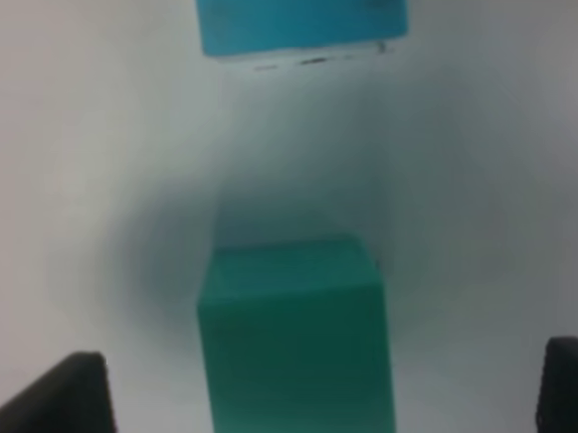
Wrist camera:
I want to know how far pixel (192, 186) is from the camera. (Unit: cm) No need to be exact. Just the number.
14
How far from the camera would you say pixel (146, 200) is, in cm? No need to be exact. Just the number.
14
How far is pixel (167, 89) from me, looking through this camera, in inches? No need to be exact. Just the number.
6
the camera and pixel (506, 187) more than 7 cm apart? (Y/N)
Y
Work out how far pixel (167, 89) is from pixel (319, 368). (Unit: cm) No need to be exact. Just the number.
7
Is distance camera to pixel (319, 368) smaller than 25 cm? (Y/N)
Y
